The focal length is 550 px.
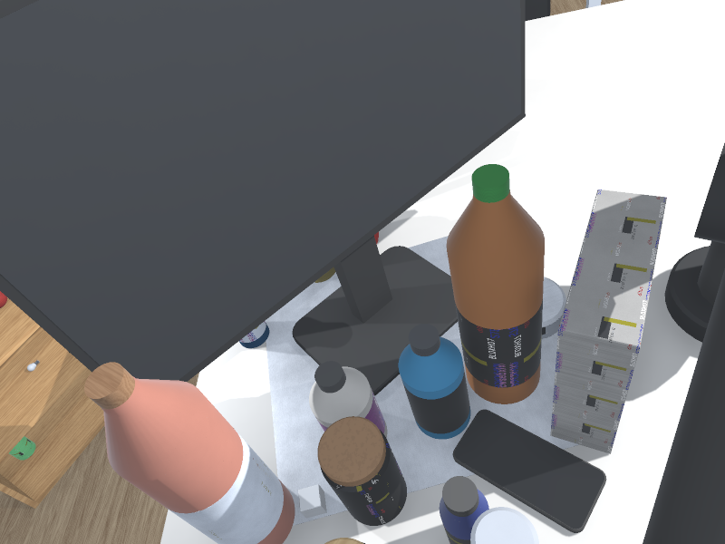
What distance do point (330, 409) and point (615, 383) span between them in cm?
27.3

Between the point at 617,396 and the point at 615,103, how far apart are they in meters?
0.65

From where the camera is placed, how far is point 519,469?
1.936ft

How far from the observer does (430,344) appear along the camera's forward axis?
533 mm

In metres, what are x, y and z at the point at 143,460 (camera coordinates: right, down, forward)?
(-0.167, 0.143, 0.421)

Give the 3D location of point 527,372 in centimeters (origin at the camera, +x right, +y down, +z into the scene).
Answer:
(18.2, 11.0, 60.7)

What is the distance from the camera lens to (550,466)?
58.5 centimetres

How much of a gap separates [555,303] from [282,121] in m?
0.40

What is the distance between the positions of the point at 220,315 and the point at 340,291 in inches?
10.42

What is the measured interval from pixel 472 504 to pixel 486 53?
0.48m

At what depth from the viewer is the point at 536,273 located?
495 millimetres

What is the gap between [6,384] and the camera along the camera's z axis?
1.80 metres

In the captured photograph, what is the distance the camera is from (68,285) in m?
0.45

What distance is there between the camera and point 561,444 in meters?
0.60

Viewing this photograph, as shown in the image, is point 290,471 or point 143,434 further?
point 290,471

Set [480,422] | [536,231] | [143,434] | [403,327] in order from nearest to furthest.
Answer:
[143,434] → [536,231] → [480,422] → [403,327]

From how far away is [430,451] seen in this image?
0.63 m

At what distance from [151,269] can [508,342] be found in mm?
346

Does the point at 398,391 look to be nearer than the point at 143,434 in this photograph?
No

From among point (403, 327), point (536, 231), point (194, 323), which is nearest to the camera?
point (536, 231)

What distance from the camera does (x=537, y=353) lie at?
60.0 cm

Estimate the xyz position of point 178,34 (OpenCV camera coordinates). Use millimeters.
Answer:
(-135, -175, 407)

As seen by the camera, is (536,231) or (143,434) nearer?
(143,434)
